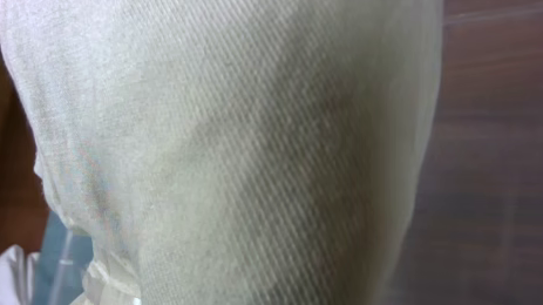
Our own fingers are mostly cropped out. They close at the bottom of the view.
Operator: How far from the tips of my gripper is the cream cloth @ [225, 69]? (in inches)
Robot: 2.3 inches
